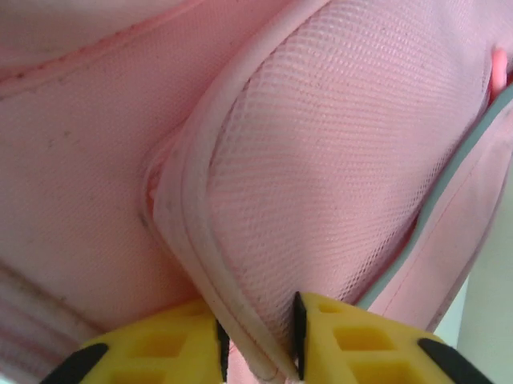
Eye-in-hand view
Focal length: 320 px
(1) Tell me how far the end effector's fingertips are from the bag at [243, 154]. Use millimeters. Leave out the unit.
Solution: 47
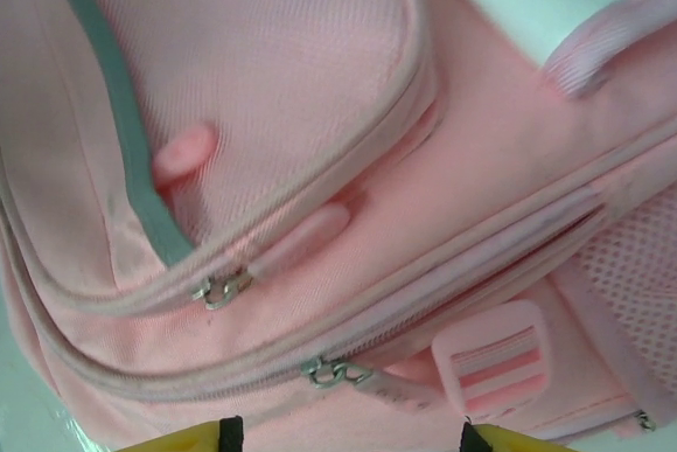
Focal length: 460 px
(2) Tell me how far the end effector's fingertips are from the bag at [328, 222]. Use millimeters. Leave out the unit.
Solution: 59
